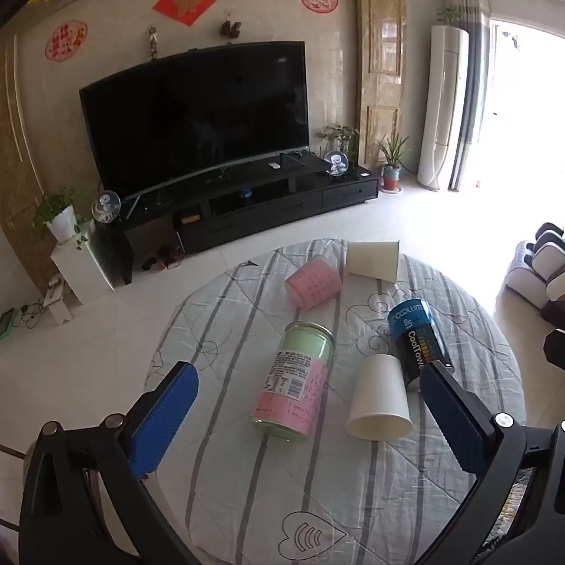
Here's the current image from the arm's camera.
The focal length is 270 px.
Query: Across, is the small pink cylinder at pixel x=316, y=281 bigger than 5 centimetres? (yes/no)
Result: yes
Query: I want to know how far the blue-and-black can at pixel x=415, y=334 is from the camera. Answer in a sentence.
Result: It's about 30.9 centimetres away.
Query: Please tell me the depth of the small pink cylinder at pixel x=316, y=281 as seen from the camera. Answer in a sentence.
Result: The depth is 39.0 centimetres.
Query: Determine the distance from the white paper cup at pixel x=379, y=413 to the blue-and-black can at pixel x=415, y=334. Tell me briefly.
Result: roughly 11.9 centimetres
